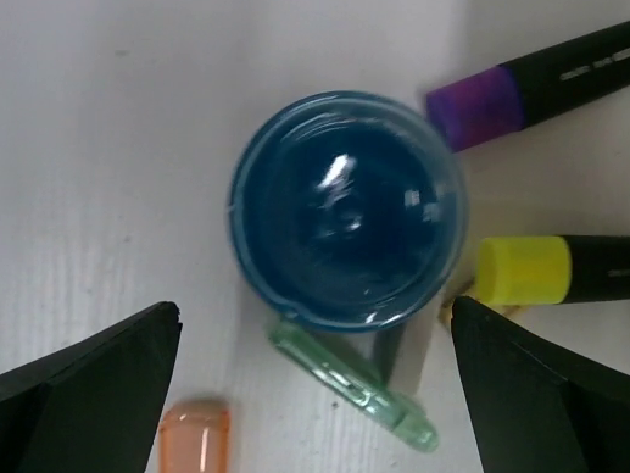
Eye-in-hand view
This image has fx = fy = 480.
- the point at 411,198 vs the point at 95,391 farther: The point at 411,198
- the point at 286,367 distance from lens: 8 in
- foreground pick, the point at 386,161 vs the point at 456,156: The point at 386,161
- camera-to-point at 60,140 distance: 7 in
